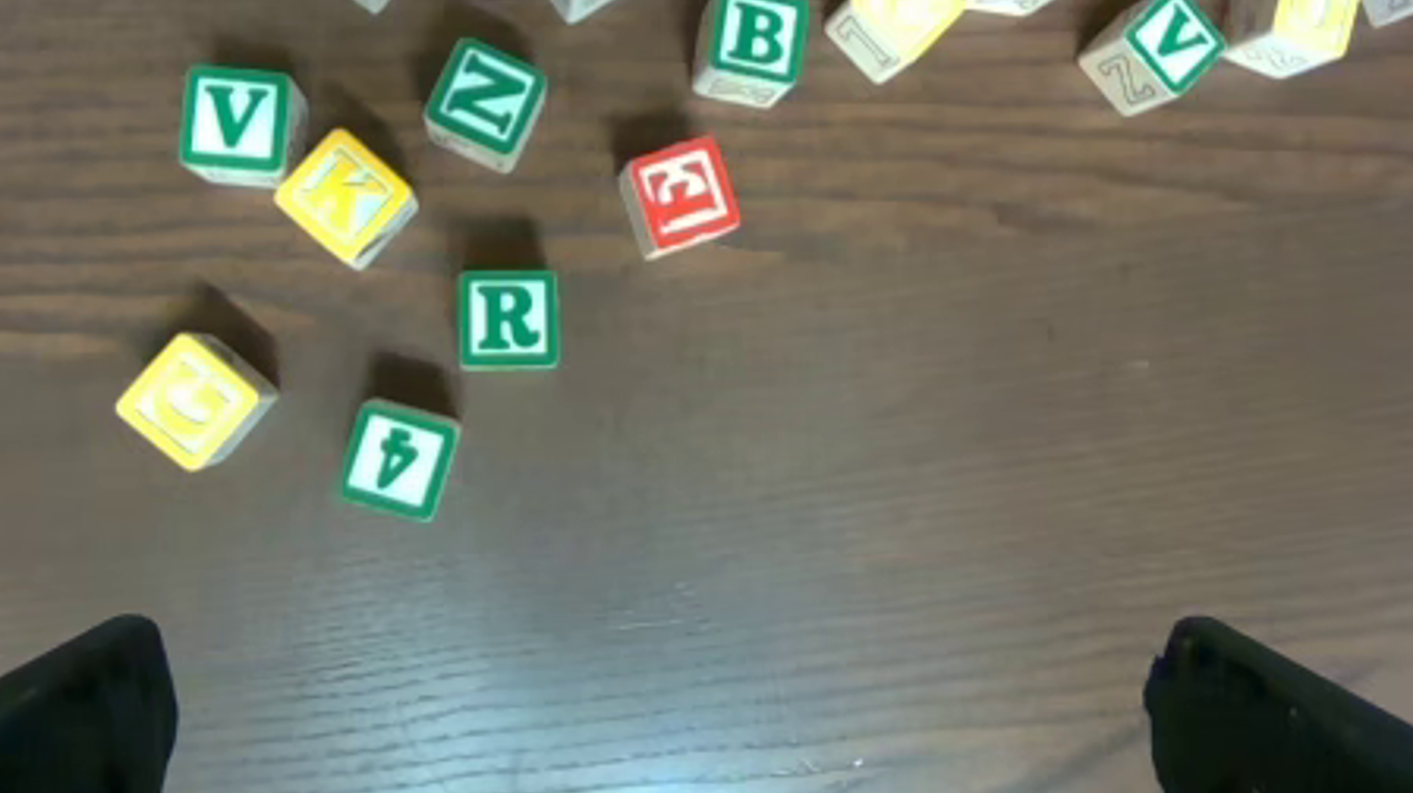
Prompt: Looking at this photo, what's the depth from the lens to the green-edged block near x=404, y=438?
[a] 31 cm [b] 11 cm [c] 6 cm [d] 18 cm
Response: a

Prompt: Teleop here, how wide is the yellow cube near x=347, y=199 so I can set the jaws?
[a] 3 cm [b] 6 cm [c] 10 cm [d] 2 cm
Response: a

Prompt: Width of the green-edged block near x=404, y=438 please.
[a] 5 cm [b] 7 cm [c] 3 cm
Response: c

